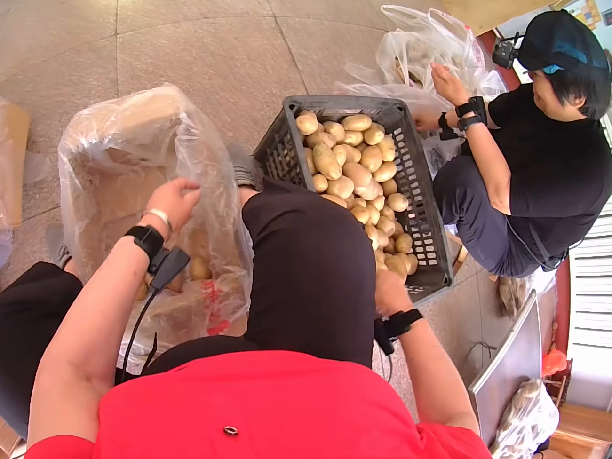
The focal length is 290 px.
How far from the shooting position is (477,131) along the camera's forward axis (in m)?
0.51

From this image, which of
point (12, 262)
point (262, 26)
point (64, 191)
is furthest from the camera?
point (262, 26)

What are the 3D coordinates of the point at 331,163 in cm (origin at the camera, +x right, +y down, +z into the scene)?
(5.2, -12.7, 55.0)

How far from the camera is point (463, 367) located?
101.8cm

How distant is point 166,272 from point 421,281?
1.947ft

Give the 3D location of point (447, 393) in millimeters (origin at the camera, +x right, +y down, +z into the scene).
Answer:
(221, 234, 344)

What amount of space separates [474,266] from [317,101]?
3.144ft

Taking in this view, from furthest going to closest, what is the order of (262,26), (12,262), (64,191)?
(262,26) > (12,262) > (64,191)

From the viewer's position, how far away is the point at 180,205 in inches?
15.42

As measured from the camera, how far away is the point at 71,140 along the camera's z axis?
0.41 metres

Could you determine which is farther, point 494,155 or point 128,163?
point 128,163

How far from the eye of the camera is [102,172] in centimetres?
52.3

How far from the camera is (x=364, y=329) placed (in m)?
0.36

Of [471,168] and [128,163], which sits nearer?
[471,168]

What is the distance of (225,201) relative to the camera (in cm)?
54.3

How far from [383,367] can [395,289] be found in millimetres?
537

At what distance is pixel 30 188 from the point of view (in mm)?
523

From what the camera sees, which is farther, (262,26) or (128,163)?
(262,26)

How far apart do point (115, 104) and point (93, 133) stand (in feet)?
0.36

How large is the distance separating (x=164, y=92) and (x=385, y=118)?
1.764ft

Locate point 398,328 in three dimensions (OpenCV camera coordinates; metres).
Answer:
(0.160, 0.162, 0.454)

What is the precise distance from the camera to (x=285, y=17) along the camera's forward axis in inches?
35.67

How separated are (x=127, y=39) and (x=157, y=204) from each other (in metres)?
0.76
